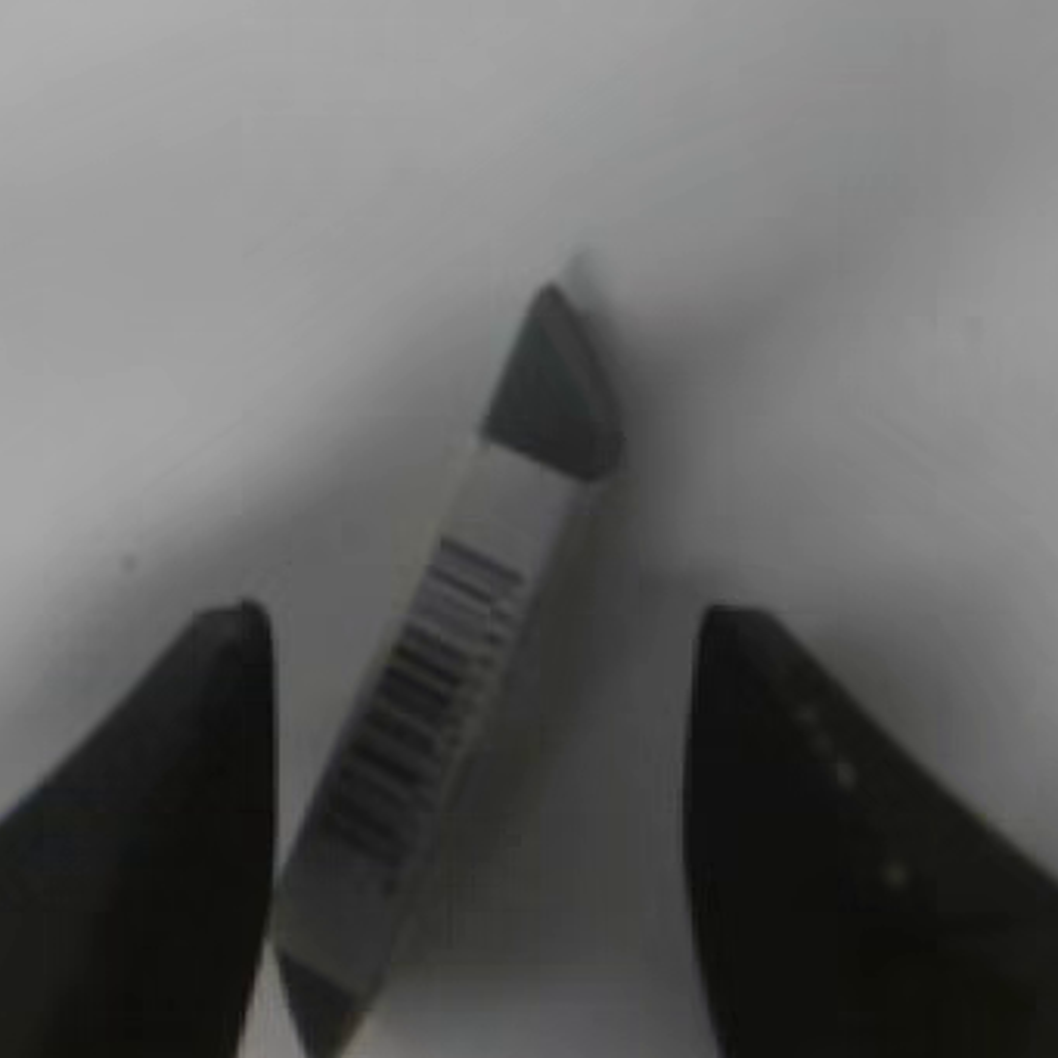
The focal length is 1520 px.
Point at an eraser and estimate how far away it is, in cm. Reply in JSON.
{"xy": [448, 693], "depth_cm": 12.2}
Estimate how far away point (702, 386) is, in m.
0.131
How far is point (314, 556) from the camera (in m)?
0.138
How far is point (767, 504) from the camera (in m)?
0.129
